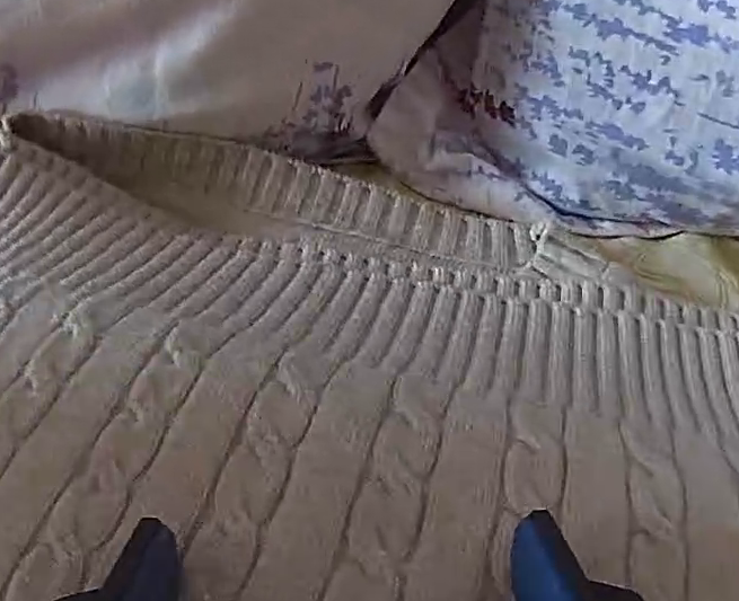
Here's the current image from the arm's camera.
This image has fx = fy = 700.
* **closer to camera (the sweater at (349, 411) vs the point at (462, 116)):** sweater at (349, 411)
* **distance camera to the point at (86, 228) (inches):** 8.0
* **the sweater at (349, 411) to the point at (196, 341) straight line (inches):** 1.7
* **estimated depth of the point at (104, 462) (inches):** 5.2
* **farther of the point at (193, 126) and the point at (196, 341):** point at (193, 126)
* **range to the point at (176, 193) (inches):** 9.0
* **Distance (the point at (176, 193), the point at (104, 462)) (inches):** 4.8
